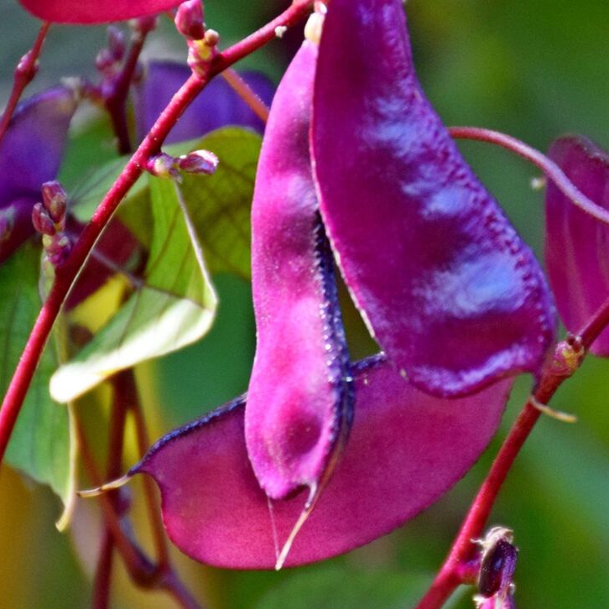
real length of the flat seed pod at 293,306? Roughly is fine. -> 75 millimetres
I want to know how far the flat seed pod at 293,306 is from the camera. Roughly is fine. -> 352 millimetres
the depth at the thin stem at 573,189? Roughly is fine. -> 361 millimetres
